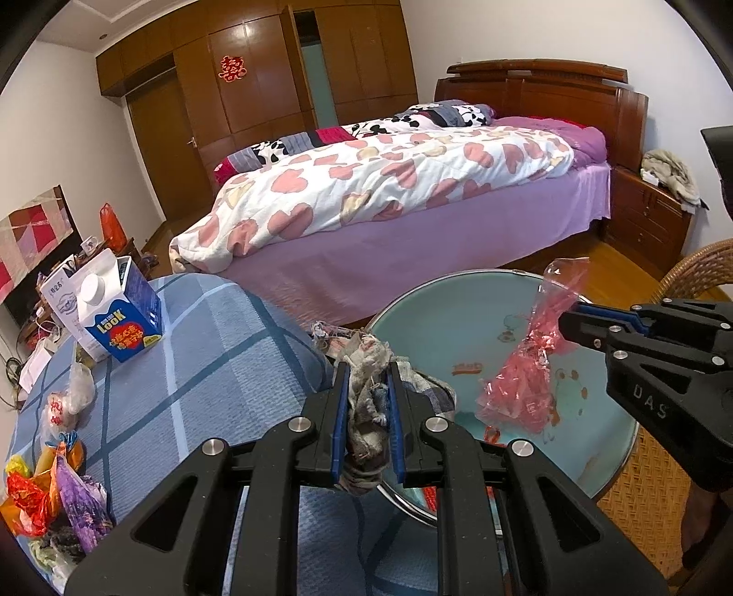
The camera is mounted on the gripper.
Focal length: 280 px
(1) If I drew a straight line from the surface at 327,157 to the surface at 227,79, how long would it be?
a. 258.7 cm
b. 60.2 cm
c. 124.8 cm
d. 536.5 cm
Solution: a. 258.7 cm
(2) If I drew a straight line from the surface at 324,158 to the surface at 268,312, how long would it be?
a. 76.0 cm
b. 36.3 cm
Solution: a. 76.0 cm
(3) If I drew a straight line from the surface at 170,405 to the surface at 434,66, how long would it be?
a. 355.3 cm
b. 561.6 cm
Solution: a. 355.3 cm
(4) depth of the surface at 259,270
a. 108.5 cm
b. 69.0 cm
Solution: b. 69.0 cm
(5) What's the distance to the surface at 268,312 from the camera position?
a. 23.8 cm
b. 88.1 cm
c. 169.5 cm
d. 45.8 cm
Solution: a. 23.8 cm
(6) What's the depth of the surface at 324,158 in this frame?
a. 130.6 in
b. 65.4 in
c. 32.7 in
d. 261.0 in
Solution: c. 32.7 in
